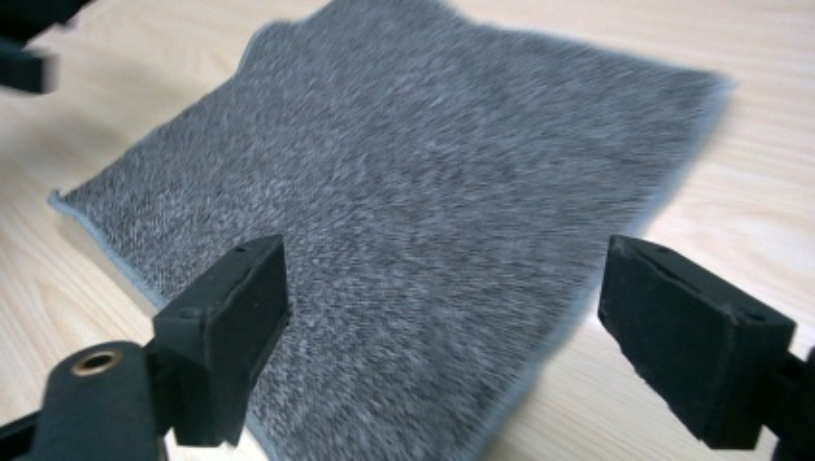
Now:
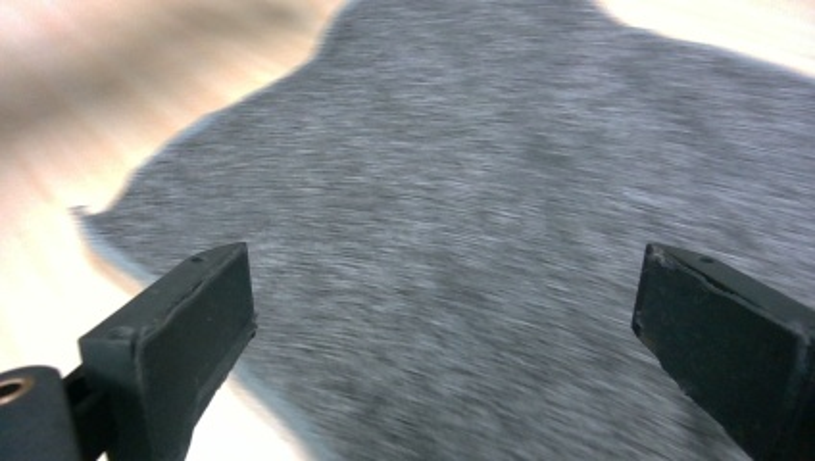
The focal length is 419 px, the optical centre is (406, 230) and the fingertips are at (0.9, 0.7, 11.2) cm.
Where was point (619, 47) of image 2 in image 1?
[457, 39]
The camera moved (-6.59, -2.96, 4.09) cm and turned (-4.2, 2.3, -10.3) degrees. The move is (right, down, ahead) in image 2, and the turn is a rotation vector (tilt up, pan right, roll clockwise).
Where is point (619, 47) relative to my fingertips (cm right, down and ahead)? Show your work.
In image 1: (457, 39)
Lens distortion: small
With the camera's turn undone = (457, 39) rotated by (4.2, -2.3, 10.3) degrees = (479, 13)
Disparity in x = 479 - 619 = -140 px
Pixels from centre = 479 - 406 = 73 px
Depth = (focal length * move right - pixels from centre * move ahead) / disparity = (419 * (-6.59) - 73 * 4.09) / (-140) = (-2761.21 - 298.57) / (-140) = -3059.78 / (-140) = 21.9 cm
Right of the camera ≈ 11.2 cm
Down from the camera ≈ -9.7 cm
From the fingertips = (right, down, depth) - fingertips = (11.2, -9.7, 21.9) - (0.9, 0.7, 11.2) = (10.3, -10.4, 10.7) cm
Would the fingertips close on that exact spot? no
